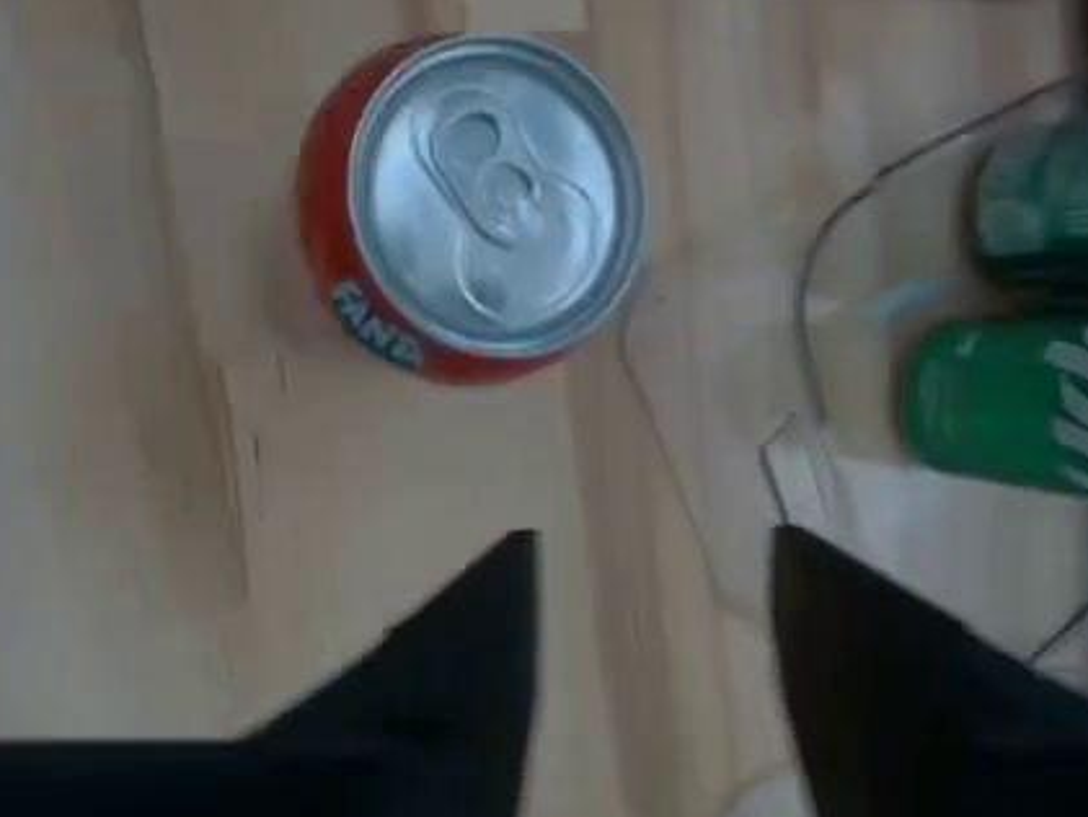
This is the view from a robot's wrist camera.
**To grasp the red can, what opening width is needed? Measure in centimeters.**
6.1

**Work out how far the red can is from the camera's viewpoint. Measure in centimeters.**
14.0

